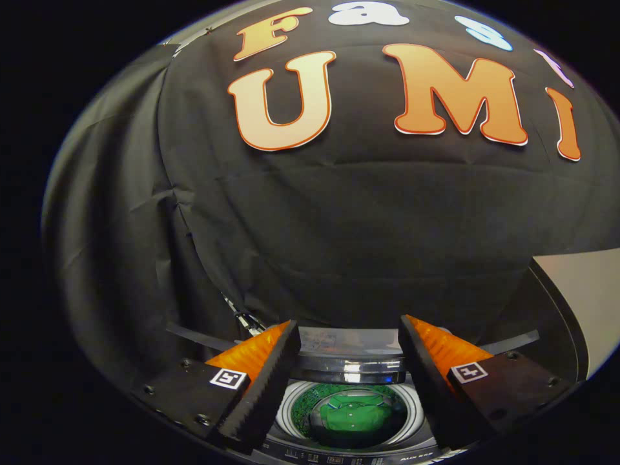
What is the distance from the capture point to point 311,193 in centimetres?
56.3

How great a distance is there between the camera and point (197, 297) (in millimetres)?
688

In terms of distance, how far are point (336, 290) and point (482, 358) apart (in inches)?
26.71

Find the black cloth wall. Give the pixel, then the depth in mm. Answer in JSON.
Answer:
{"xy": [348, 225], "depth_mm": 575}

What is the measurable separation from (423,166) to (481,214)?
227 mm

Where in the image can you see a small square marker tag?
(229, 378)

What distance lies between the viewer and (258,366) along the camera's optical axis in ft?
0.28

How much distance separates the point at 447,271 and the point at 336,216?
402mm

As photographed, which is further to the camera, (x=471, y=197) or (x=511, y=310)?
(x=511, y=310)

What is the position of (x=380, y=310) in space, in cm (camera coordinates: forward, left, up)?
(70.2, -25.4, -33.9)

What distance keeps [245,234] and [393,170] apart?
21.36 inches

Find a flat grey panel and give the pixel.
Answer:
[351,339]

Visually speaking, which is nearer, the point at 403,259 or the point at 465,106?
the point at 465,106

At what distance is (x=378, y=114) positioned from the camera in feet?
1.30

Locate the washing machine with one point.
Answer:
(348, 439)

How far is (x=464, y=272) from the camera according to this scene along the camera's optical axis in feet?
1.69

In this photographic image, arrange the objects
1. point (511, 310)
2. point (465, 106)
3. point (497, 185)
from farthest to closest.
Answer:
point (511, 310) > point (497, 185) > point (465, 106)

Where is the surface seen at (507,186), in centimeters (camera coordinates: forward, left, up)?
(35.1, -51.5, 15.1)

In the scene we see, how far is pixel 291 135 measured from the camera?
1.615ft

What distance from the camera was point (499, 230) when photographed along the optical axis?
414 millimetres

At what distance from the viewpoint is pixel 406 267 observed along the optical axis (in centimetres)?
57.7
